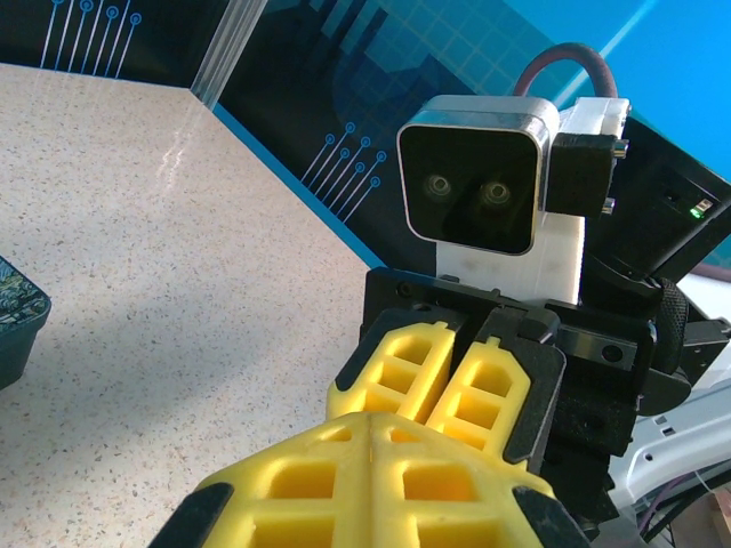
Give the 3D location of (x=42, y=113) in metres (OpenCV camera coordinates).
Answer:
(-0.376, -0.186, 0.513)

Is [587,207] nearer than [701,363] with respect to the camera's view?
Yes

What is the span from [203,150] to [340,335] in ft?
1.178

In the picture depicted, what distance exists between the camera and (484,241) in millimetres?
141

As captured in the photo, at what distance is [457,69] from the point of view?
660 millimetres

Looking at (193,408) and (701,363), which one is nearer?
(701,363)

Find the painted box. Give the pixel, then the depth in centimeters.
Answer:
(17, 327), 25.4 centimeters

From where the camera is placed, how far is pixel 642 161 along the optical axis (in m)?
0.178

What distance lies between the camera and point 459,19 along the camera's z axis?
0.642m

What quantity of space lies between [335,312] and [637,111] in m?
0.479

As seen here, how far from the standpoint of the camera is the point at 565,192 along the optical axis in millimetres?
127

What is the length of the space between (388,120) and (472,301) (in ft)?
2.057

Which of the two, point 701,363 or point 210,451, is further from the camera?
point 210,451

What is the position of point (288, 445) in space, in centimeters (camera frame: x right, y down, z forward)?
(-1.3, 2.9, 7.4)

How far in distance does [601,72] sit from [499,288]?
0.088 m

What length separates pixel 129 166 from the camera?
1.773 feet

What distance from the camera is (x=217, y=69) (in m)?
0.803

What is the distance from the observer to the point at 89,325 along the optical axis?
1.191 ft
